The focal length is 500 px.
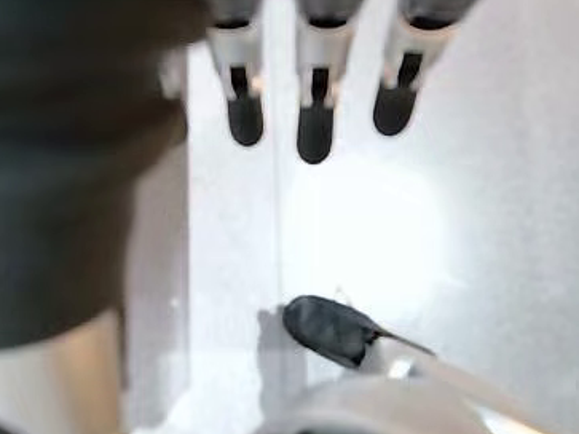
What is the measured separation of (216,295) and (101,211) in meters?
0.577

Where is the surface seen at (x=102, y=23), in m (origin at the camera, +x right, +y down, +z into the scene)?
(-0.021, -0.021, 0.056)

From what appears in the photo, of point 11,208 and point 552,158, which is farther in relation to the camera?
point 552,158

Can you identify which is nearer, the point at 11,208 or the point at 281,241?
the point at 11,208

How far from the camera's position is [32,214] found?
0.061 meters

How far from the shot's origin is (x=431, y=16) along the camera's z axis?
113 mm

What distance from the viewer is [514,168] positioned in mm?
630

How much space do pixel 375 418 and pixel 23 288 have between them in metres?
0.144

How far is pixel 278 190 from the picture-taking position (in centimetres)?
64.5

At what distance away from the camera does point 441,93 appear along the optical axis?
65.0cm

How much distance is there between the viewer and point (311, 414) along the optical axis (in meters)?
0.177

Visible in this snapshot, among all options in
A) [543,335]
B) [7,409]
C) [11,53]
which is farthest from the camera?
[543,335]

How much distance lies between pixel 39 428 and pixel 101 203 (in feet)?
0.138

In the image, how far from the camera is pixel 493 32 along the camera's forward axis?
65.5 centimetres

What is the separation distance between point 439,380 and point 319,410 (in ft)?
0.584

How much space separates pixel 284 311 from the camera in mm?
612

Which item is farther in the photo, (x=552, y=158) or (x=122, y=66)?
(x=552, y=158)

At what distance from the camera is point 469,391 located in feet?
1.061

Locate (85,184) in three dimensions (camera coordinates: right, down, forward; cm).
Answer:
(-2.6, -0.4, 6.3)

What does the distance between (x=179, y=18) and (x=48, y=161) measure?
0.024 metres

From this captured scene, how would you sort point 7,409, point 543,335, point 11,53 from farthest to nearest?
point 543,335 → point 7,409 → point 11,53

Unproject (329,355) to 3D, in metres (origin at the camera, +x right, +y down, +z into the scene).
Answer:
(0.045, 0.157, 0.564)

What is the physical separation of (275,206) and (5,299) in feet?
1.900
